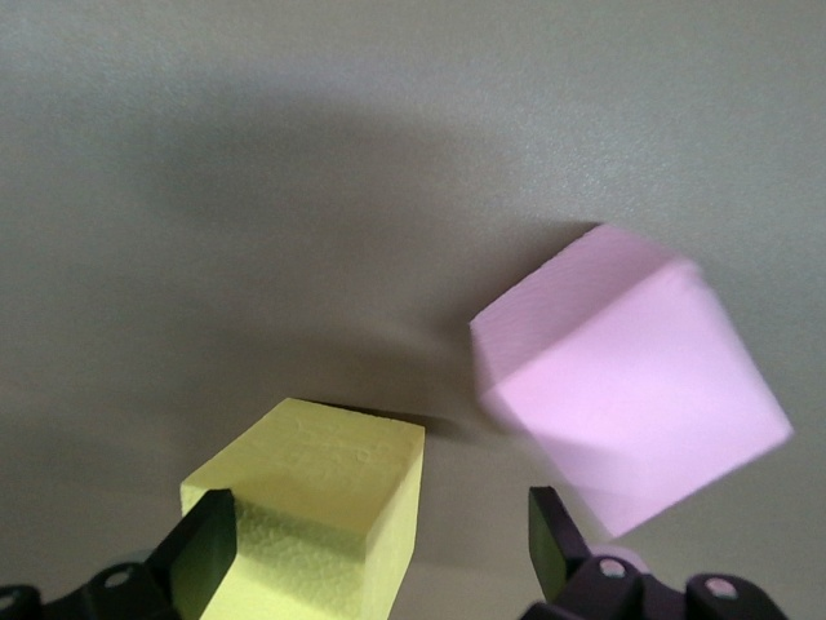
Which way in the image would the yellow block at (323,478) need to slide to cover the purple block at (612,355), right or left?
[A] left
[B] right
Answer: B
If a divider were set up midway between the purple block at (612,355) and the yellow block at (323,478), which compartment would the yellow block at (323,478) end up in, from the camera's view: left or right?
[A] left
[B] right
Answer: A
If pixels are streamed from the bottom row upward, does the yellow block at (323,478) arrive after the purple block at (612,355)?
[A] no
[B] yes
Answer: A
